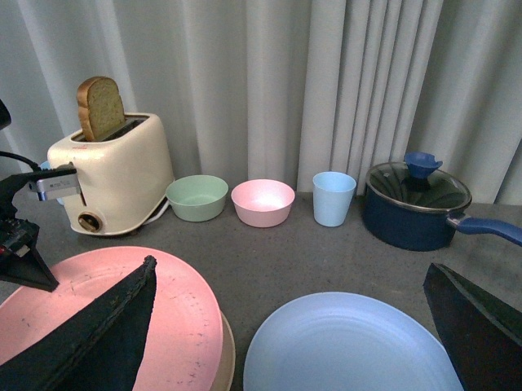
My fingers vs the pink plate at column 182, row 358: how far apart, left to right? [inches]
3.4 inches left or so.
According to the camera on the gripper, do we move up or down to point at the pink plate at column 182, row 358?
It has to go down to point at the pink plate at column 182, row 358.
How much further along its pointing direction must the tool tip go to reach the level of the pink plate at column 182, row 358? [inches]
The pink plate at column 182, row 358 is 4.8 inches ahead.
